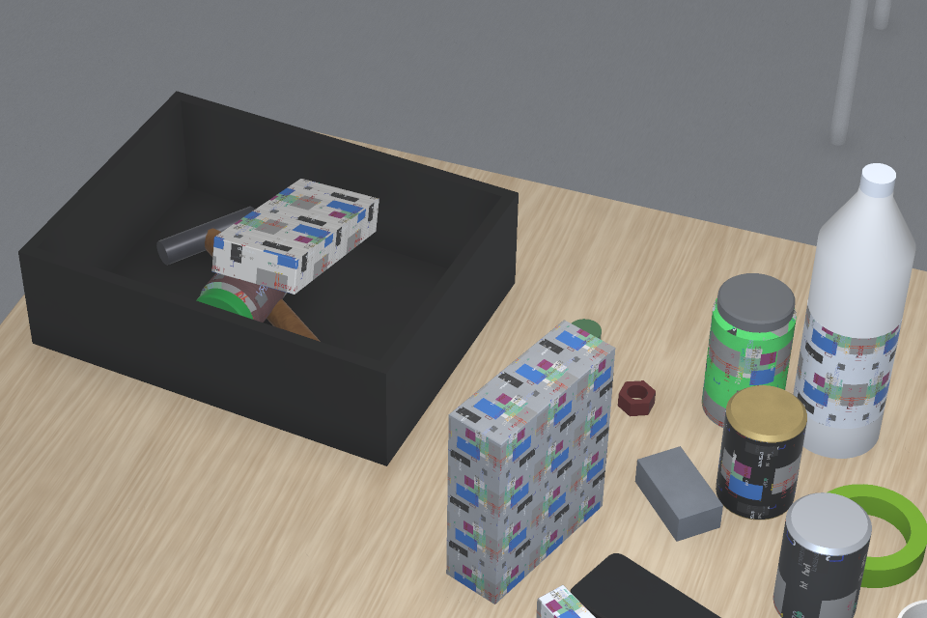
**Given 1 meter, is the jar at x=747, y=340 nearer the camera than that?**
no

**Which is farther out, the can at x=761, y=452 or the surface at x=228, y=184?**
the surface at x=228, y=184

**How far is the jar at x=747, y=340 located from the surface at x=125, y=238?**
approx. 0.68 meters

**Give me the depth of the surface at x=409, y=461.**
approx. 2.07 meters

**What is the distance between the camera and the block at x=679, y=493?**
approx. 2.00 meters

**How far into the scene is the surface at x=338, y=422, counting from the camera?**
approx. 2.06 meters

